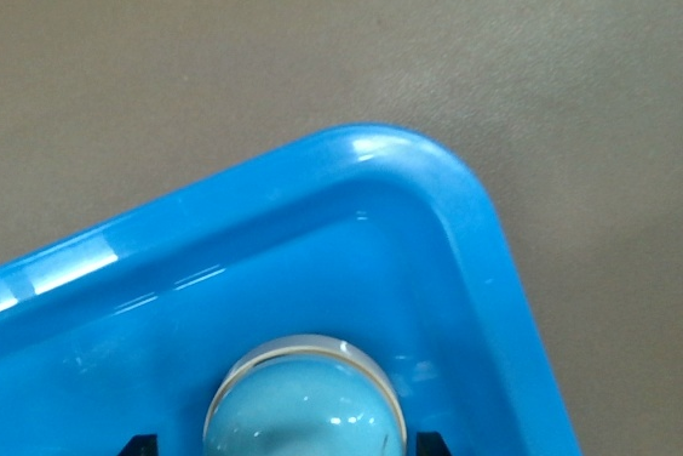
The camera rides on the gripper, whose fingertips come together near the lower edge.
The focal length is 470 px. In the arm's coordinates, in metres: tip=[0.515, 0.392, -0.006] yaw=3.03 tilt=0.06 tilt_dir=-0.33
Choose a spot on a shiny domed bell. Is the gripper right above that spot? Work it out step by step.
Shiny domed bell: pixel (309, 405)
Going straight down, the gripper lands at: (286, 444)
Error right in the picture ~ 0.011 m
Error up in the picture ~ 0.028 m
Picture right, in the arm's axes = (cos(yaw), sin(yaw)) = (cos(3.03), sin(3.03)) = (-0.994, 0.111)
Picture up, in the arm's axes = (-sin(yaw), cos(yaw)) = (-0.111, -0.994)
Move = error right * picture right + error up * picture up = 0.011 * (-0.994, 0.111) + 0.028 * (-0.111, -0.994) = (-0.014, -0.027) m
New position = tip + move = (0.515, 0.392) + (-0.014, -0.027) = (0.501, 0.365) m
Length of the move = sqrt((-0.014)**2 + (-0.027)**2) = 0.030 m
Lined up (within 0.02 m)? 0.030 >= 0.02, so no
